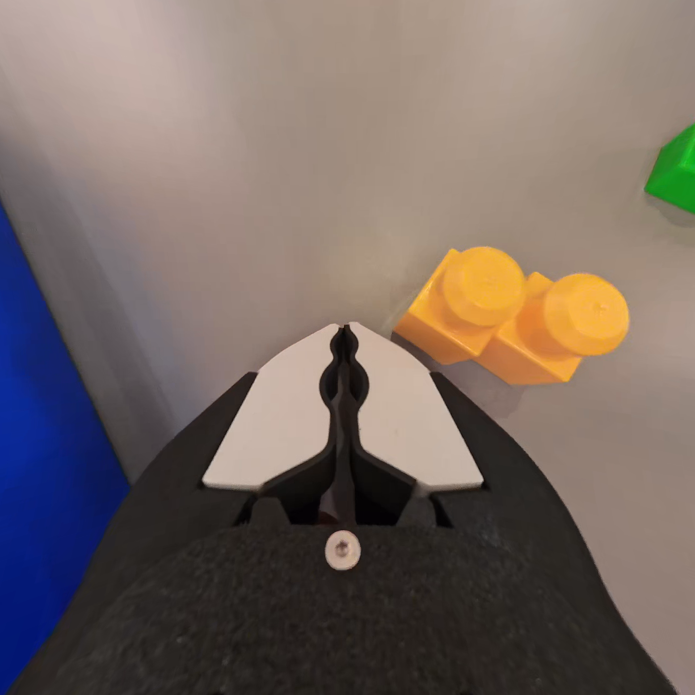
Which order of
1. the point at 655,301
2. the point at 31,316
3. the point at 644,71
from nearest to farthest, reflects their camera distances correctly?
the point at 31,316 < the point at 655,301 < the point at 644,71

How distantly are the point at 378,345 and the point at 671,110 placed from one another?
0.228 metres

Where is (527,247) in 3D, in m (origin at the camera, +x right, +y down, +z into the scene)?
(0.096, -0.053, 0.155)

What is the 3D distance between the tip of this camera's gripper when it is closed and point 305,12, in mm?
196

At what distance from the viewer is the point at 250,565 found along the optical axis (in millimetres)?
47

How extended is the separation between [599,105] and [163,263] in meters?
0.259

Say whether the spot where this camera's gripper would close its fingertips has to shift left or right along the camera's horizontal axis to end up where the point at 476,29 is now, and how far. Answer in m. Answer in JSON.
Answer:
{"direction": "right", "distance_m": 0.079}

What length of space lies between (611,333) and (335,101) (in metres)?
0.180

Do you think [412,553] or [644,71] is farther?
[644,71]

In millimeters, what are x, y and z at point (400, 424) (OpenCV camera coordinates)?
(14, 20, 77)

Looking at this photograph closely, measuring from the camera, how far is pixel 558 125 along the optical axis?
16.6 centimetres

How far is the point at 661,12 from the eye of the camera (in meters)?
0.177

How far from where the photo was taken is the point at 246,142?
163 millimetres

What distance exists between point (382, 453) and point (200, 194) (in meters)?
0.165

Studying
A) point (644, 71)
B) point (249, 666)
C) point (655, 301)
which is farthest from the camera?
point (644, 71)

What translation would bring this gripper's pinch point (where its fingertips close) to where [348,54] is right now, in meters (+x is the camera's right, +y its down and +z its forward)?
(0.001, -0.163, 0.028)

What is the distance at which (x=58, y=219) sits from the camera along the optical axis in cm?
15.5

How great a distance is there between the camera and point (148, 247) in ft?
0.503

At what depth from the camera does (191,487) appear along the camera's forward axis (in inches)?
2.46

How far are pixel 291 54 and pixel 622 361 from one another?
249 mm

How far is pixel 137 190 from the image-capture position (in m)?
0.158

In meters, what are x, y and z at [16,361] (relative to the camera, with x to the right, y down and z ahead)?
(-0.127, 0.005, 0.112)

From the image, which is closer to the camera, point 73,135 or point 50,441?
point 50,441

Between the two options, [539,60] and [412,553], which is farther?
[539,60]

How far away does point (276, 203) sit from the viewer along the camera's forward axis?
0.158m

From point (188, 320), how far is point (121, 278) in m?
0.042

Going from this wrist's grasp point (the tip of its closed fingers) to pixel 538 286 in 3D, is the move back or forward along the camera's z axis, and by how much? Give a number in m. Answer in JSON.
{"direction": "back", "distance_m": 0.034}
